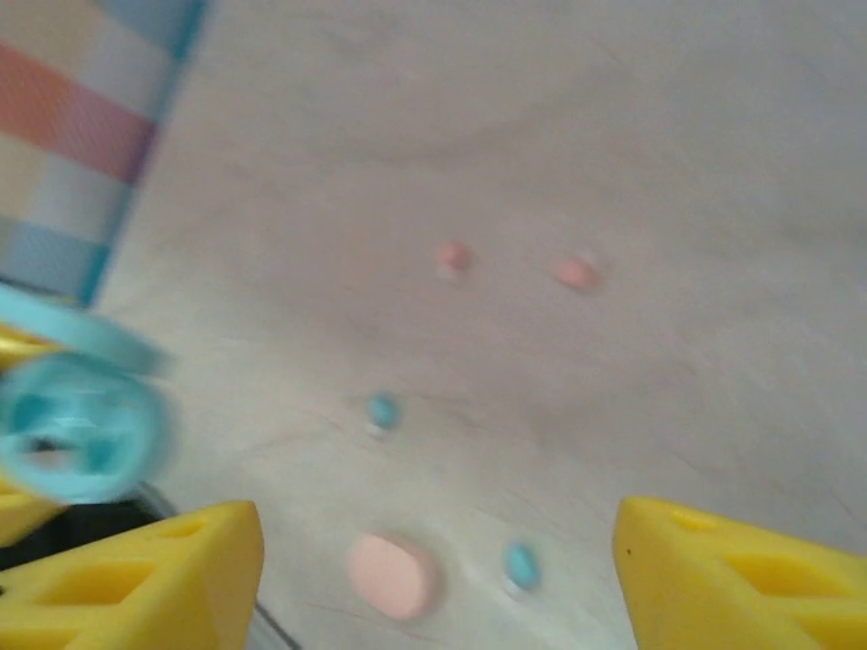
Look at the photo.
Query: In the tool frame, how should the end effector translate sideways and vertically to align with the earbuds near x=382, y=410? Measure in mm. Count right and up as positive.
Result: -33, -136
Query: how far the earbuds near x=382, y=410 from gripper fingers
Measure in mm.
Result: 268
